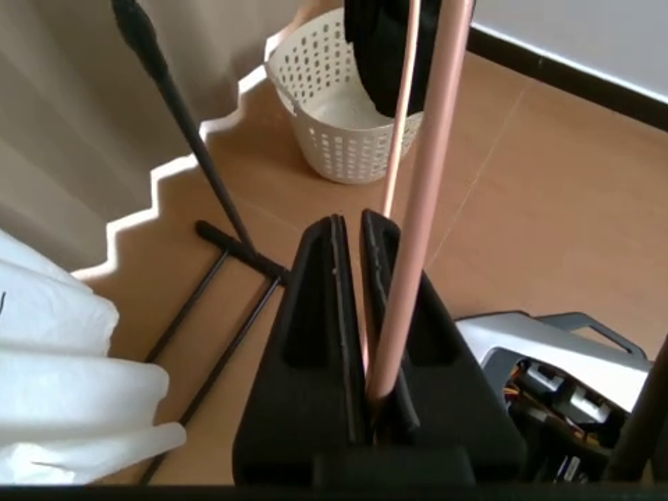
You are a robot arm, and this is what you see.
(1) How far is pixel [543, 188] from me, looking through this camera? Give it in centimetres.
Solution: 146.3
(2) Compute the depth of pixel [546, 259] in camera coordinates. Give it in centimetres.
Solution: 137.0
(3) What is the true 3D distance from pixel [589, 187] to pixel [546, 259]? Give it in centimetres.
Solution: 30.1
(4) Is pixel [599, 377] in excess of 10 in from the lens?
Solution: Yes.
